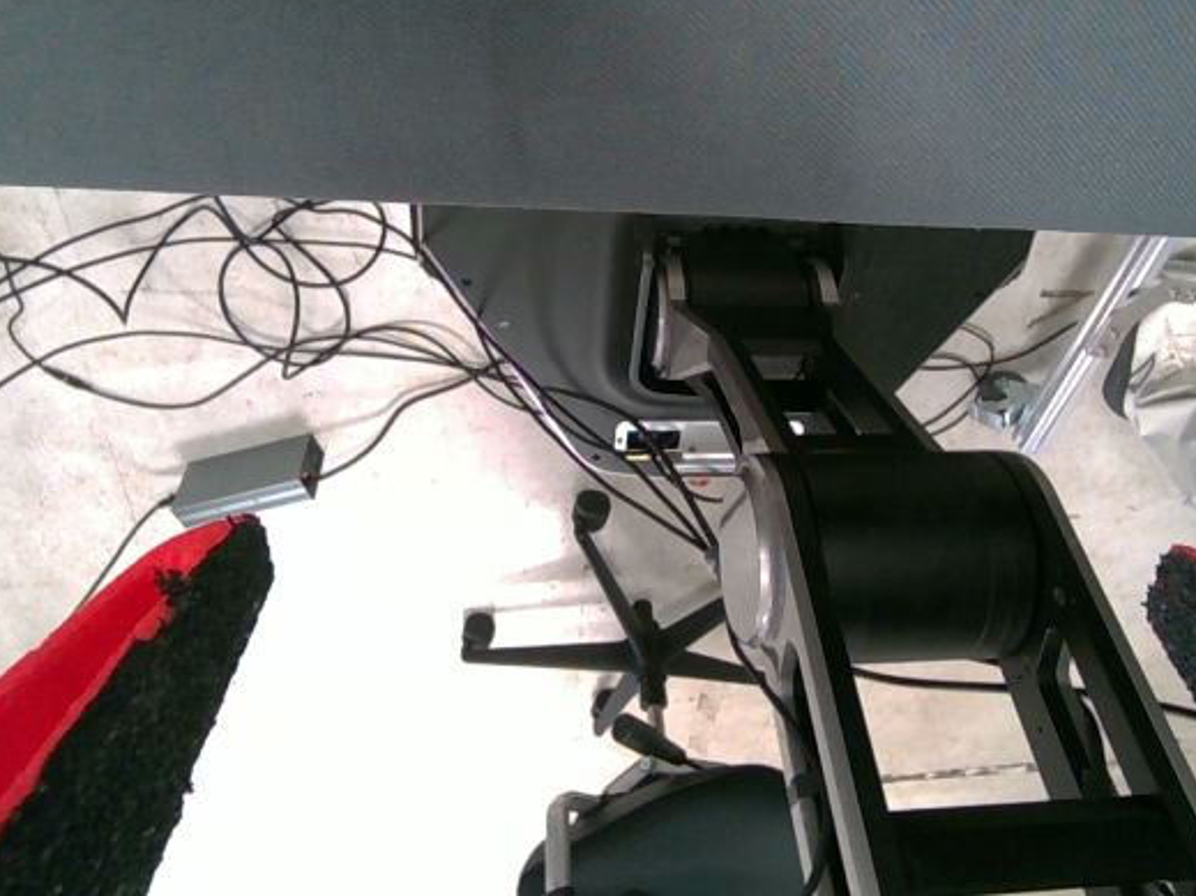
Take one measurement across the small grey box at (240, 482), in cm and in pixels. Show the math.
Physical size ≈ 22.2 cm
Endpoints: (175, 498), (321, 463)
Apparent size = √((321 − 175)² + (498 − 463)²) = 150 px
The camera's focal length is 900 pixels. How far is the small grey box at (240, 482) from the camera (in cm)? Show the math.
Distance = focal length × physical size / apparent size = 900 × 22.2 / 150 = 133.2 cm
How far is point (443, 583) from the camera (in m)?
1.59
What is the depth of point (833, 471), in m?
0.51
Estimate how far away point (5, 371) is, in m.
1.24
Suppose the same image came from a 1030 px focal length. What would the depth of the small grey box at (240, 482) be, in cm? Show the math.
Distance = focal length × physical size / apparent size = 1030 × 22.2 / 150 = 152.4 cm
